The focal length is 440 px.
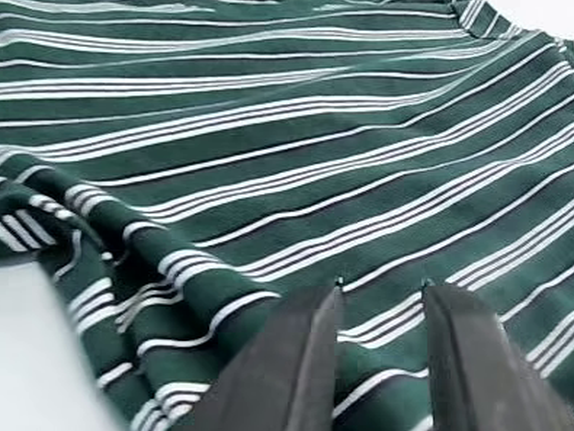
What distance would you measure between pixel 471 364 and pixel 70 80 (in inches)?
8.25

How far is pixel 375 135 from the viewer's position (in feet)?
0.707

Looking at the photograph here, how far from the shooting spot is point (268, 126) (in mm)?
207

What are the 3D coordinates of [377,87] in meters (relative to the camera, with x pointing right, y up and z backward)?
(0.052, 0.073, -0.251)

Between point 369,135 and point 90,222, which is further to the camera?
point 369,135

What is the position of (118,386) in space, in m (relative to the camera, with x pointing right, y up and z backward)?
(-0.043, -0.045, -0.121)

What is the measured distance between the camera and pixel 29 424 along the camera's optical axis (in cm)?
11.4

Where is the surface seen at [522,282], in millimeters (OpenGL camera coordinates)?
(91, -26, -157)

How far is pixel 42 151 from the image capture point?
17.9cm

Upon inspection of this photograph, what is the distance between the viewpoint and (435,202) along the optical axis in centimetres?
18.5

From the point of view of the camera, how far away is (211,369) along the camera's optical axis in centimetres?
12.4

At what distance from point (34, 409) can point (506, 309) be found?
0.145 metres

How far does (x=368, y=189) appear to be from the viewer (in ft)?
0.611

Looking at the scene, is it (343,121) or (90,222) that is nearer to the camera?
(90,222)

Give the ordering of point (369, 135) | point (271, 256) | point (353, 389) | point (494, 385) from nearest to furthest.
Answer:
point (494, 385) → point (353, 389) → point (271, 256) → point (369, 135)

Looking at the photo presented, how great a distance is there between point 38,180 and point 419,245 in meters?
0.132

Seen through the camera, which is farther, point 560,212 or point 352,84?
point 352,84

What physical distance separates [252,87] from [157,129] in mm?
58

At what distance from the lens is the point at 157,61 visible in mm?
234

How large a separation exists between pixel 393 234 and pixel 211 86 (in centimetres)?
11.9

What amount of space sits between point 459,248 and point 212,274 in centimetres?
9.7

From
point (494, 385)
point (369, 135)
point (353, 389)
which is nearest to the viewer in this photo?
point (494, 385)

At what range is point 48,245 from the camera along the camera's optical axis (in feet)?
0.494
